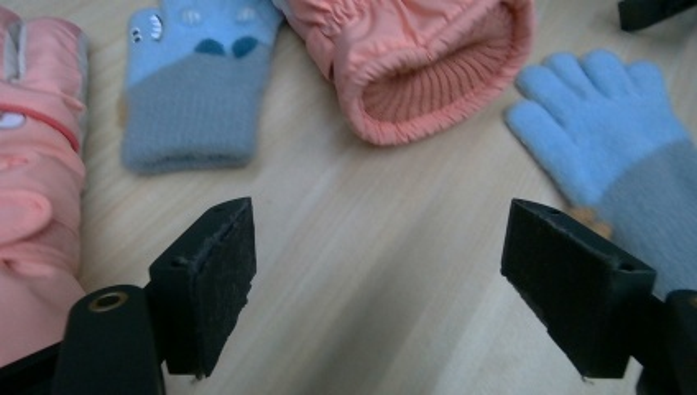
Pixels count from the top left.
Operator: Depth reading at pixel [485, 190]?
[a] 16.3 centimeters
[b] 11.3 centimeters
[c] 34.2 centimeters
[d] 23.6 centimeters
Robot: [a] 16.3 centimeters
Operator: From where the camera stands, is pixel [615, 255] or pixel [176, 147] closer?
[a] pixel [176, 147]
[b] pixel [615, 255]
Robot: [b] pixel [615, 255]
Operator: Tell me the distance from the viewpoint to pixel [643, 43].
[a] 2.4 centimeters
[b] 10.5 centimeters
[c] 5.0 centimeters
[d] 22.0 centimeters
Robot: [d] 22.0 centimeters
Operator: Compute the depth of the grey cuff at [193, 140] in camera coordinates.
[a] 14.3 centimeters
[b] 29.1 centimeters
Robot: [a] 14.3 centimeters
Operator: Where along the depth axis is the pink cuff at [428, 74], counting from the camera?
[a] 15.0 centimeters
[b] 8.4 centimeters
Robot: [a] 15.0 centimeters
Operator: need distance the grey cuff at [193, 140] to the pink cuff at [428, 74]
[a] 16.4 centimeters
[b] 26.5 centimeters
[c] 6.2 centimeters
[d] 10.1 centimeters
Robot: [d] 10.1 centimeters
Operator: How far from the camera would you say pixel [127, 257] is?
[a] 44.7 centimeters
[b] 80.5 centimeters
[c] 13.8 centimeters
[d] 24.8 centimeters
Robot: [c] 13.8 centimeters
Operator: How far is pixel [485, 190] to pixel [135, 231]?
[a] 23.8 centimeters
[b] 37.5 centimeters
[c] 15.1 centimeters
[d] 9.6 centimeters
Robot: [c] 15.1 centimeters
